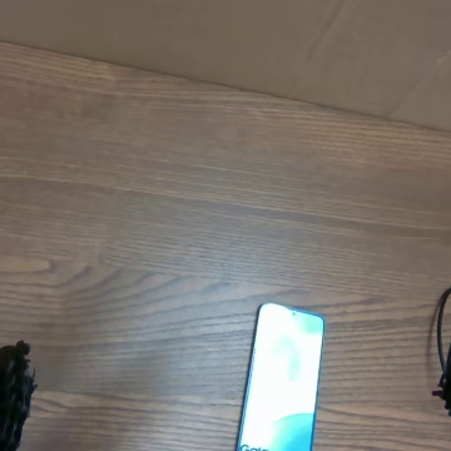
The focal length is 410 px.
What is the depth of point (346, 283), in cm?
47.9
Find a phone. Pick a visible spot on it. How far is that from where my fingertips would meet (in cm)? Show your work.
Where the fingertips would meet: at (223, 370), depth ≈ 9.5 cm
Phone: at (278, 420), depth ≈ 40.7 cm
Ahead = object depth − fingertip depth = 40.7 − 9.5 = 31.2 cm
Right of the fingertips ≈ 5.2 cm
Down from the fingertips ≈ 16.1 cm
Straight-line distance = √(ahead² + right² + down²) = √(31.2² + 5.2² + 16.1²) = 35.5 cm
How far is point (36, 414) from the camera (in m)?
0.368
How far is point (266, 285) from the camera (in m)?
0.457
